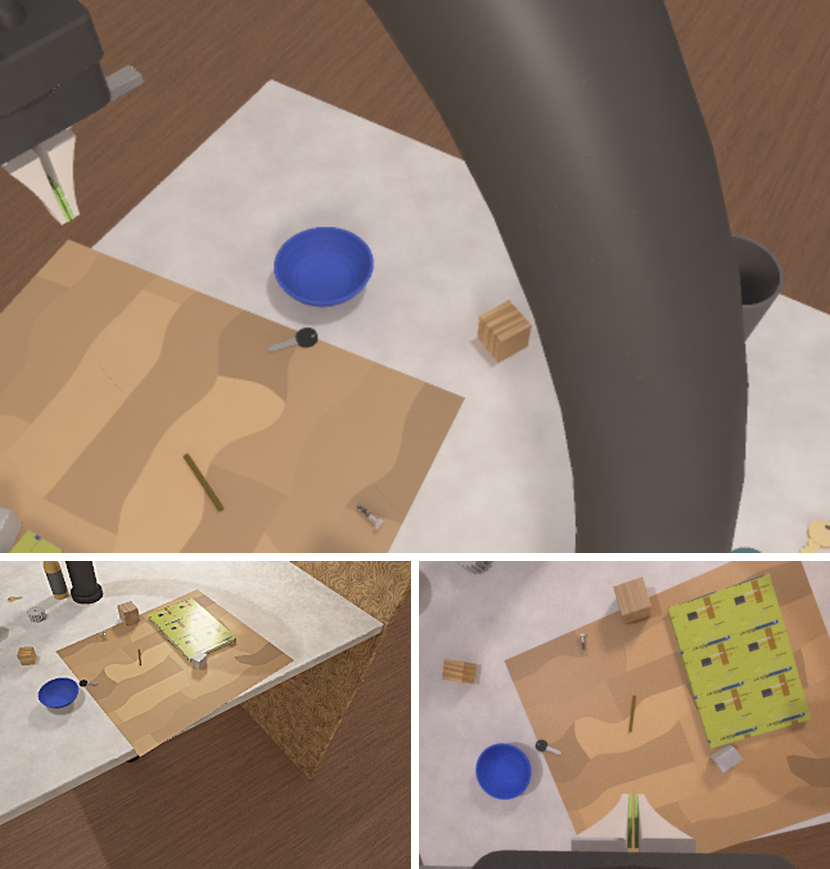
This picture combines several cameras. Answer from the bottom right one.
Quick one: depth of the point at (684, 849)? 3.2 inches
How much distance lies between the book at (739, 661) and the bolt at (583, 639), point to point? 9.0 inches
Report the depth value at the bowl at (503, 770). 17.4 inches
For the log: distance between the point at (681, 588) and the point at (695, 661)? 4.3 inches
